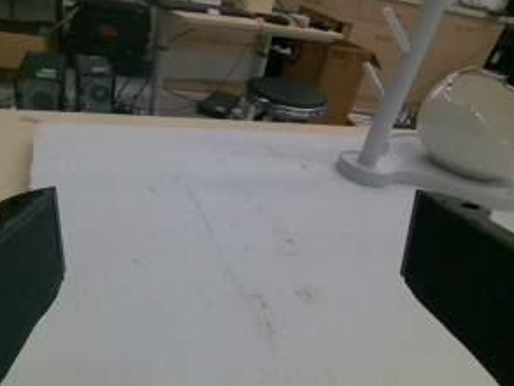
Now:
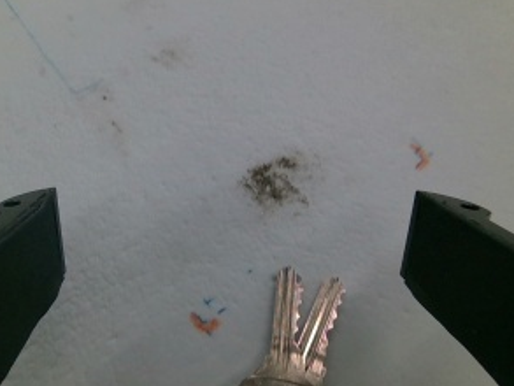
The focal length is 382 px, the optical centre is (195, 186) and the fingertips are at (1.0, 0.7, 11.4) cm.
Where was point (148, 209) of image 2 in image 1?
out of view
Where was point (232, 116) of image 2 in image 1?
[348, 350]
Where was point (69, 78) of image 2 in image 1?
[241, 285]
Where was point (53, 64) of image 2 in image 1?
[231, 272]
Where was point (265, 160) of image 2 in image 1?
out of view
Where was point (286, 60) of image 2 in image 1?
[386, 326]
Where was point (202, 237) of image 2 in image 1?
out of view
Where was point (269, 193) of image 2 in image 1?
out of view
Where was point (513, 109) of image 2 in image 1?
out of view
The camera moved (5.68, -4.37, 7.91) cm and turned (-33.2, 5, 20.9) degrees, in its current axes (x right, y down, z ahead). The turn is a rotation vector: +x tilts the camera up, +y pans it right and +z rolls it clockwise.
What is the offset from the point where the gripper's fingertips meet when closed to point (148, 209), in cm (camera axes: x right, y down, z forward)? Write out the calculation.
Same point in image 1: out of view, so can't triangulate
Depth ~ 13.4 cm
Right of the camera = (x - centre x) * depth / focal length = (148 - 195) * 13.4 / 382 = -1.6 cm
Down from the camera = (y - centre y) * depth / focal length = (209 - 186) * 13.4 / 382 = 0.8 cm
From the fingertips = (right, down, depth) - fingertips = (-1.6, 0.8, 13.4) - (1.0, 0.7, 11.4) = (-2.6, 0.1, 2.0) cm
Between the fingers? no
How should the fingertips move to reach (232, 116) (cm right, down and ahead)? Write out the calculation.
Same point in image 1: (348, 350)
Lens distortion: small
With the camera's turn undone = (348, 350) rotated by (33.2, -5, -20.9) degrees = (312, 67)
Disparity in x = 312 - 232 = 80 px
Pixels from centre = 312 - 195 = 117 px
Depth = (focal length * move right - pixels from centre * move ahead) / disparity = (382 * 5.68 - 117 * 7.91) / 80 = (2169.76 - 925.47) / 80 = 1244.29 / 80 = 15.6 cm
Right of the camera = (x - centre x) * depth / focal length = (232 - 195) * 15.6 / 382 = 1.5 cm
Down from the camera = (y - centre y) * depth / focal length = (116 - 186) * 15.6 / 382 = -2.9 cm
From the fingertips = (right, down, depth) - fingertips = (1.5, -2.9, 15.6) - (1.0, 0.7, 11.4) = (0.5, -3.6, 4.2) cm
Between the fingers? no
